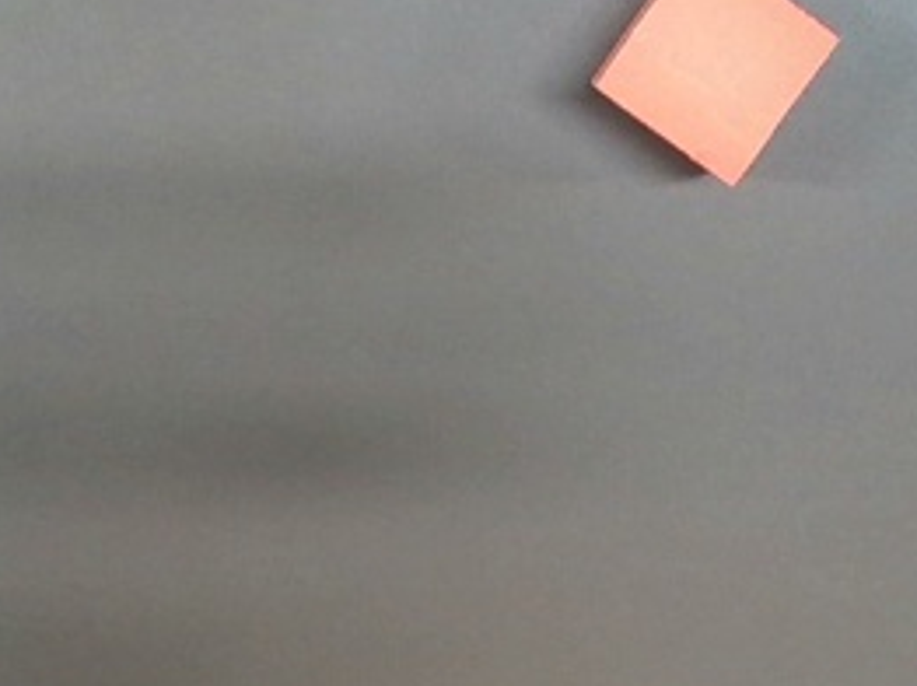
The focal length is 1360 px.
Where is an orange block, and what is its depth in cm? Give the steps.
Position in the image: (715, 57)
Edges: (642, 7), (788, 110)
Size in the image = √((788 - 642)² + (110 - 7)²) = 179 px
Physical size ≈ 6.1 cm
Distance from the camera = focal length × physical size / size in the image = 1360 × 6.1 / 179 = 46.3 cm
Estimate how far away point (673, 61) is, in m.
0.464
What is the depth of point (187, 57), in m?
0.526
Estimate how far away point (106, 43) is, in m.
0.526
